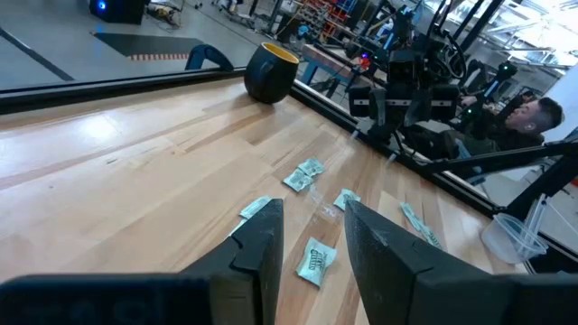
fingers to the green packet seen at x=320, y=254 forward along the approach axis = 7 in.
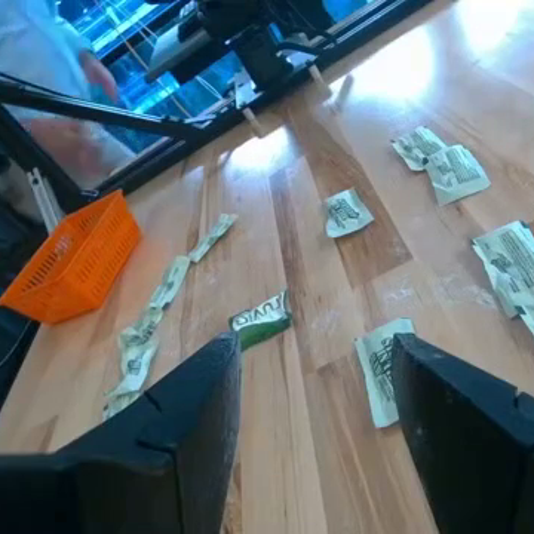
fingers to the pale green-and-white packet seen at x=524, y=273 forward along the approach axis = 5 in.
